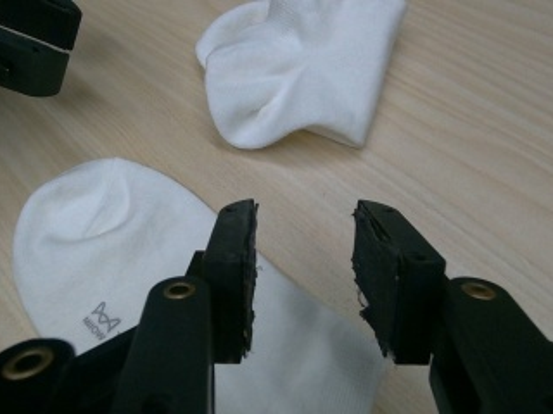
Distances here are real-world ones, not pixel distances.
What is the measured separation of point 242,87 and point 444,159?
3.80 inches

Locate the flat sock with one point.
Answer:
(97,250)

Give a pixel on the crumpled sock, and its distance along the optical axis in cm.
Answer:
(305, 69), 17.5 cm

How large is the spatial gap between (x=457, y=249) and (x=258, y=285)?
7.9 cm

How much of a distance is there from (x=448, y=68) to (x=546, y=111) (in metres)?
0.05

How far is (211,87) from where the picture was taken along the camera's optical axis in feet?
0.56

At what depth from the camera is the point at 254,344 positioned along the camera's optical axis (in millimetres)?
139

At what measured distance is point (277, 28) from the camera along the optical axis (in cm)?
18.2

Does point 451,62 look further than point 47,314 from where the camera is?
Yes

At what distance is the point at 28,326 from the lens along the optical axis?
0.485 feet

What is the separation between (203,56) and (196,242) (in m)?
0.10

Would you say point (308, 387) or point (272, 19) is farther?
point (272, 19)

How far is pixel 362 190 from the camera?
0.533 feet

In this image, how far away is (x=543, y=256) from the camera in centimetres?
14.4

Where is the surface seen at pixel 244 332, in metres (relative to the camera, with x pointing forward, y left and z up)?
(0.078, 0.007, -0.026)

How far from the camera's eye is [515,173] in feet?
0.53

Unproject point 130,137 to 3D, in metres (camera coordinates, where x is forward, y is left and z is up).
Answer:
(0.184, 0.072, 0.035)

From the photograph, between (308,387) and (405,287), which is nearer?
(405,287)

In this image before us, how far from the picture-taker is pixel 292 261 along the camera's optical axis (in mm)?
151
